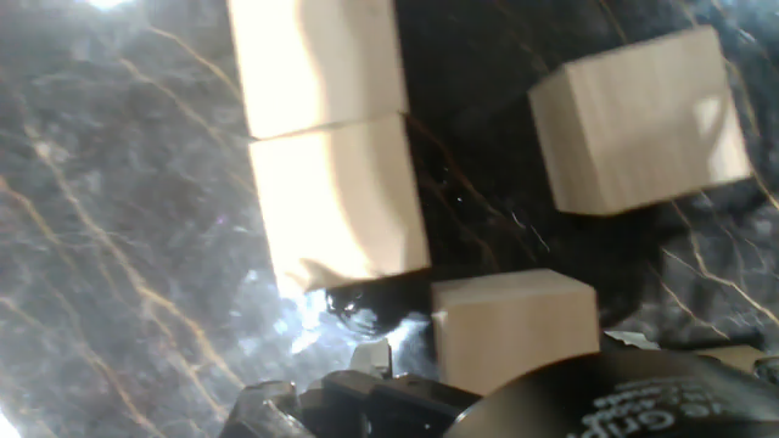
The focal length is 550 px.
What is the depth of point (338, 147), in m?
0.207
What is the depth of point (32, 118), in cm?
26.0
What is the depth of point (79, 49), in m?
0.259
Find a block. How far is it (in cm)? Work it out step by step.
Location: (637, 117)
Edge pixels: (617, 48), (658, 201)
Span in pixels = √((658 - 617)² + (201 - 48)²) = 158 px
Real span ≈ 6.0 cm
Distance from the camera = focal length × real span / span in pixels = 550 × 6.0 / 158 = 20.9 cm
